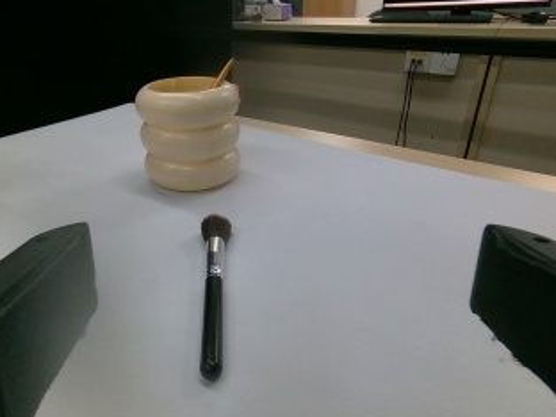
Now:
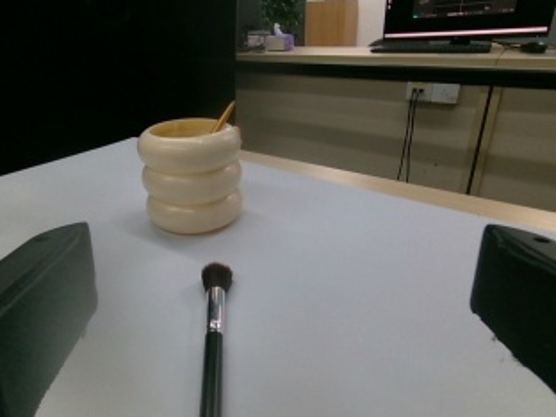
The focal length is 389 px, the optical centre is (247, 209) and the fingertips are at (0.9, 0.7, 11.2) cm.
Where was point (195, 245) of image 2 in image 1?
[194, 201]
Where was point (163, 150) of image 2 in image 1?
[161, 106]
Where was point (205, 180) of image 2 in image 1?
[203, 137]
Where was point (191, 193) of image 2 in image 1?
[189, 149]
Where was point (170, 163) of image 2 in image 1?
[168, 118]
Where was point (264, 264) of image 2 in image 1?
[262, 218]
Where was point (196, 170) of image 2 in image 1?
[195, 126]
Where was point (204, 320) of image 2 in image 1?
[204, 267]
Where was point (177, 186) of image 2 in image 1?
[175, 142]
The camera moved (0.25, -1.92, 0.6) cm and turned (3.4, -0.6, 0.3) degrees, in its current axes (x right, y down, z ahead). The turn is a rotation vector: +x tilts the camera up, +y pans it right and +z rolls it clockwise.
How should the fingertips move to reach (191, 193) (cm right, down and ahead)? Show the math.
Match in image 1: (189, 149)
Lens distortion: small
With the camera's turn undone = (189, 149) rotated by (-3.4, 0.6, -0.3) degrees = (193, 173)
Parallax in y = 173 - 193 = -20 px
Pixels from centre = 173 - 209 = -36 px
Depth = (focal length · move down - pixels from centre · move ahead) / parallax = (389 · (-1.92) - (-36) · 0.6) / (-20) = (-746.88 - (-21.6)) / (-20) = -725.28 / (-20) = 36.3 cm
Right of the camera = (x - centre x) · depth / focal length = (191 - 247) · 36.3 / 389 = -5.2 cm
Down from the camera = (y - centre y) · depth / focal length = (193 - 209) · 36.3 / 389 = -1.5 cm
Offset = (right, down, depth) - fingertips = (-5.2, -1.5, 36.3) - (0.9, 0.7, 11.2) = (-6.1, -2.2, 25.1) cm
Between the fingers? no
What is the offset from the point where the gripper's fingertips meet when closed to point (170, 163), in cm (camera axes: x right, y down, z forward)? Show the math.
Match in image 1: (168, 118)
Lens distortion: small
With the camera's turn undone = (168, 118) rotated by (-3.4, 0.6, -0.3) degrees = (173, 143)
Parallax in y = 143 - 163 = -20 px
Pixels from centre = 143 - 209 = -66 px
Depth = (focal length · move down - pixels from centre · move ahead) / parallax = (389 · (-1.92) - (-66) · 0.6) / (-20) = (-746.88 - (-39.6)) / (-20) = -707.28 / (-20) = 35.4 cm
Right of the camera = (x - centre x) · depth / focal length = (170 - 247) · 35.4 / 389 = -7.0 cm
Down from the camera = (y - centre y) · depth / focal length = (163 - 209) · 35.4 / 389 = -4.2 cm
Offset = (right, down, depth) - fingertips = (-7.0, -4.2, 35.4) - (0.9, 0.7, 11.2) = (-7.9, -4.9, 24.2) cm
Between the fingers? no
